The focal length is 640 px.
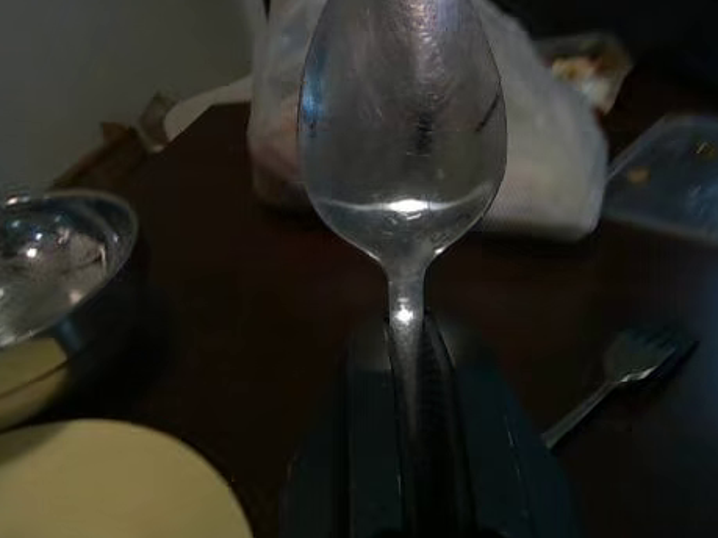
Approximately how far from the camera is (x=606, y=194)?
0.415 m

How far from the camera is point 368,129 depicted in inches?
4.65

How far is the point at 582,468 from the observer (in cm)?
25.3

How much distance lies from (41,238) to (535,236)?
289 millimetres

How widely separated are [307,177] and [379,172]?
0.015m

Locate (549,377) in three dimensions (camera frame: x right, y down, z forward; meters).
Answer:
(0.087, 0.050, 0.294)

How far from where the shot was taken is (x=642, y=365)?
11.09 inches

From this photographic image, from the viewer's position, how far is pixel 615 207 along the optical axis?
0.402 metres

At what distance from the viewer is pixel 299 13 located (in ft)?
1.515

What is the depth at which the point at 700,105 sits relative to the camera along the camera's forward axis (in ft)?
1.636

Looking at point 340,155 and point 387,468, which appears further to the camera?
point 340,155

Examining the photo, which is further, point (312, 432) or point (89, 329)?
point (89, 329)

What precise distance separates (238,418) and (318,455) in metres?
0.238

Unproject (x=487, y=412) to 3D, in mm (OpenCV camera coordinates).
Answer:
(16, 18, 79)

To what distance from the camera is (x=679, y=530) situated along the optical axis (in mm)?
226

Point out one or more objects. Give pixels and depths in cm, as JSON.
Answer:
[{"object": "fork", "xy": [621, 365], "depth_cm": 28.5}]

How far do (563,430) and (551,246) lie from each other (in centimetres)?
14.5

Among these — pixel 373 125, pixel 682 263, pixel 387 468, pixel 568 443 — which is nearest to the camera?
pixel 387 468
